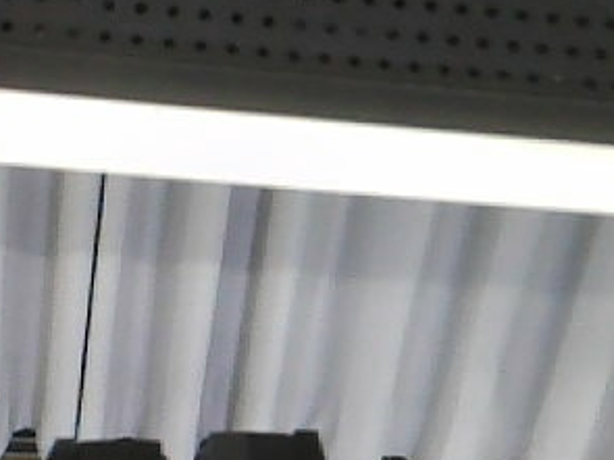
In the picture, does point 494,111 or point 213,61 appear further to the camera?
point 494,111

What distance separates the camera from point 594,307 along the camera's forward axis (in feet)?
4.900

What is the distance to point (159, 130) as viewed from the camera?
0.506 meters

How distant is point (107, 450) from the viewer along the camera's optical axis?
11.0cm

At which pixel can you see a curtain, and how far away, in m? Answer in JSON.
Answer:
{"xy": [227, 331], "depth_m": 1.429}

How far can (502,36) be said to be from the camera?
538 mm

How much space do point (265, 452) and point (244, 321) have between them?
131.6 centimetres

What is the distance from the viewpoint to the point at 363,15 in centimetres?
51.8

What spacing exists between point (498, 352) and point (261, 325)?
0.351m

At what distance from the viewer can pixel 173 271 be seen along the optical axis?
1344 mm

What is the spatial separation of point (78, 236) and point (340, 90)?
80.2 centimetres

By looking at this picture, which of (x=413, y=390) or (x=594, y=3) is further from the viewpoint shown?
(x=413, y=390)

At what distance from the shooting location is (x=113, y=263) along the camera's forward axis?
4.229 ft

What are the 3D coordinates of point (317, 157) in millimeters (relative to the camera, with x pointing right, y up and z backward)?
(5, 37, -527)

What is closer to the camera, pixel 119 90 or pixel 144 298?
pixel 119 90

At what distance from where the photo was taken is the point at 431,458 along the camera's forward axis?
158.2cm

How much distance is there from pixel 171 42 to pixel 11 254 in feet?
2.771

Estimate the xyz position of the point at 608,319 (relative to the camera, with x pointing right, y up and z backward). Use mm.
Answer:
(414, -125, -1497)
